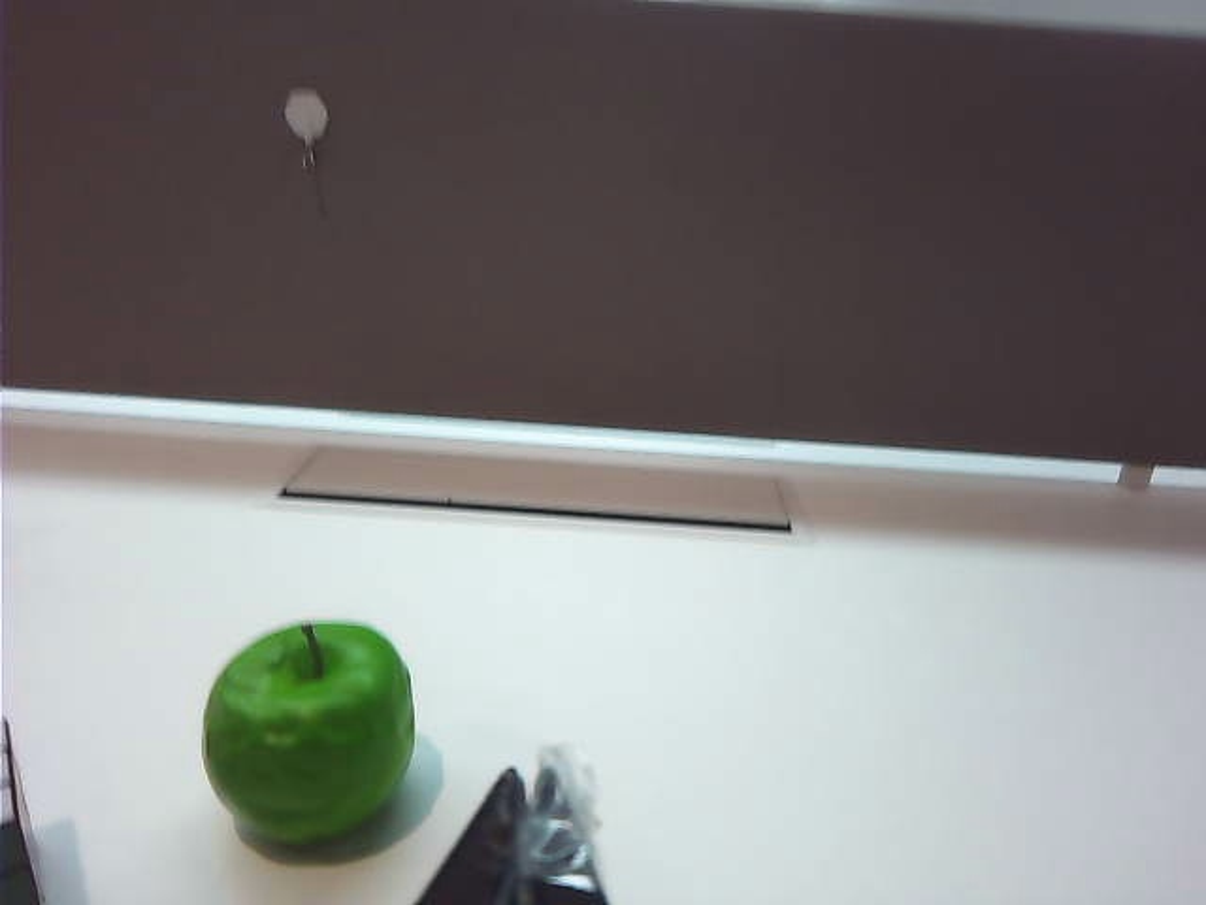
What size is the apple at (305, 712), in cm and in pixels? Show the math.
True span: about 8.2 cm
Edges: (297, 625), (319, 841)
Span in the image = sqrt((319 - 297)^2 + (841 - 625)^2) = 217 px
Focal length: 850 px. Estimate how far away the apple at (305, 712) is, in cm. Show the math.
Depth = focal length * true span / span in the image = 850 * 8.2 / 217 = 32.1 cm
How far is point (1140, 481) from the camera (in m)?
0.73
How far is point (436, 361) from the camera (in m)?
0.70
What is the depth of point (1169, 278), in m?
0.65
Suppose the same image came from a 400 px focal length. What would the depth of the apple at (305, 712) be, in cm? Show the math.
Depth = focal length * true span / span in the image = 400 * 8.2 / 217 = 15.1 cm
